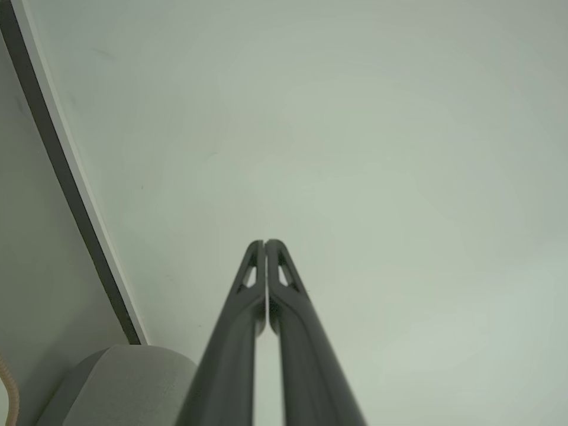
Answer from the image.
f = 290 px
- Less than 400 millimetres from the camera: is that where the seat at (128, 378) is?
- Nope.
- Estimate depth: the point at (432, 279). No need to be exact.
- Around 80 centimetres.
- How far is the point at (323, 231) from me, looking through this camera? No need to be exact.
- I'd estimate 72 centimetres.
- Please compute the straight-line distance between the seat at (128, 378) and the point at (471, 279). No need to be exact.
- Around 89 centimetres.
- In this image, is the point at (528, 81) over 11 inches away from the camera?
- Yep.
